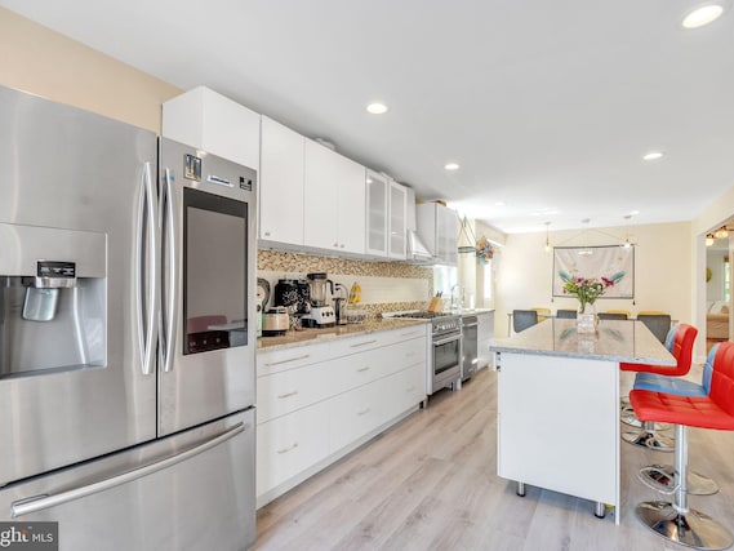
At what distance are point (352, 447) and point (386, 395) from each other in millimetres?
513

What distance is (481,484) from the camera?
2443 mm

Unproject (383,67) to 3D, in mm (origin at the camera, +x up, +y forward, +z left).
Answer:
(1164, 2201, -97)

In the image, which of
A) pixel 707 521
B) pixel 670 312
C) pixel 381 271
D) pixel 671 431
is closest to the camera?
pixel 707 521

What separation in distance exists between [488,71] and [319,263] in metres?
2.13

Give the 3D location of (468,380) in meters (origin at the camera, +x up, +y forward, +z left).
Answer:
(-1.37, 5.12, -1.34)

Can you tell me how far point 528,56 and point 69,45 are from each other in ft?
7.65

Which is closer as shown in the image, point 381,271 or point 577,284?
point 577,284

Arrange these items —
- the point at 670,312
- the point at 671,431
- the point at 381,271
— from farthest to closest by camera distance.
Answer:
the point at 670,312
the point at 381,271
the point at 671,431

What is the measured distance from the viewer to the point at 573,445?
2102mm

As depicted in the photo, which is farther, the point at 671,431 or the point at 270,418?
the point at 671,431

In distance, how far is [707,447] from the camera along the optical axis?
2.98m

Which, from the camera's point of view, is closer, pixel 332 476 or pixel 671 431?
pixel 332 476

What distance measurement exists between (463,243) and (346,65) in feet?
15.1

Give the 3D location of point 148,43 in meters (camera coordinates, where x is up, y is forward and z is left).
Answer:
(1.18, 2.04, 1.10)

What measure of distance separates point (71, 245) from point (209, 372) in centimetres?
70

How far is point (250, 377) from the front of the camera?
1868 millimetres

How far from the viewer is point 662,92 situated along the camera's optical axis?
2379 mm

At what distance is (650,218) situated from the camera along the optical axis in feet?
22.7

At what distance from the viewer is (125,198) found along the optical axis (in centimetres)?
140

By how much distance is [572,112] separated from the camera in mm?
2688

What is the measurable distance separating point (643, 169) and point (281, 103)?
3692 millimetres

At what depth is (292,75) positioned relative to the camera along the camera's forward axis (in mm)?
2313
